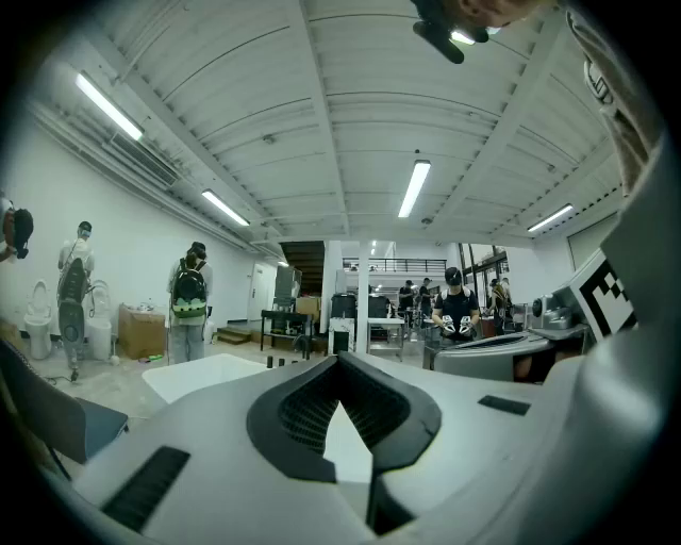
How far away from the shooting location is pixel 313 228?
384.0cm

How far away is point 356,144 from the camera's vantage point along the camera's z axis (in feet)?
5.301

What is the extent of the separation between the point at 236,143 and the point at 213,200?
1052 millimetres

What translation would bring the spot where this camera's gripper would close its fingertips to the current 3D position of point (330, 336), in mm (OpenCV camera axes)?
(-194, 1133, 2658)

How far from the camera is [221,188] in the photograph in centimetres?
227.6

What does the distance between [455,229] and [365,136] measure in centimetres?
323.0

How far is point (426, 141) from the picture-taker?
144.0cm

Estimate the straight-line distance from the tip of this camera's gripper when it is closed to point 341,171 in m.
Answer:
2.466

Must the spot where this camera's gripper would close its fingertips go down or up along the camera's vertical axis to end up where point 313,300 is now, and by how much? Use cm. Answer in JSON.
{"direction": "down", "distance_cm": 61.3}

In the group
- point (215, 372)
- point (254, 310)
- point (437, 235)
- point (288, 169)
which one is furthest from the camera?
point (254, 310)

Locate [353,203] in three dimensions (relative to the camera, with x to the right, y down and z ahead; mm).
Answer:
(242, -1248, 2845)

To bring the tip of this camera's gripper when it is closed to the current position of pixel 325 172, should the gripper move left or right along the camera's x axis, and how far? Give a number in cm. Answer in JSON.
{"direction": "left", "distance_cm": 23.4}

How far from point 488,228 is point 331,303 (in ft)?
14.792

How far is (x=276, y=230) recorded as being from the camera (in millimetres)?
3579

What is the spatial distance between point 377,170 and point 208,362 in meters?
2.805

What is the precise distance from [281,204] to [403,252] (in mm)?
4436

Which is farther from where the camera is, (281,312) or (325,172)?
(281,312)

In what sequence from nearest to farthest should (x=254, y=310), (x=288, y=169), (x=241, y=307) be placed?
(x=288, y=169) → (x=241, y=307) → (x=254, y=310)

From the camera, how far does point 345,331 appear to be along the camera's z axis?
9.099 ft

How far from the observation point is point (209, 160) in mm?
1548

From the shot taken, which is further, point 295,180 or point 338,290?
point 338,290

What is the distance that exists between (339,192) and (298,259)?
9.711 ft

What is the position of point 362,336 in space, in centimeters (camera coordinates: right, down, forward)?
(44.2, 135.1, 314.2)

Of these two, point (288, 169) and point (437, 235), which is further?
point (437, 235)

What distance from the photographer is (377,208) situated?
2934 millimetres

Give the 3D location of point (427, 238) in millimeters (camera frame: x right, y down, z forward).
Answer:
(2070, -770, 3547)

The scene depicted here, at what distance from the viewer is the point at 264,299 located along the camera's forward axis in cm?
568.2
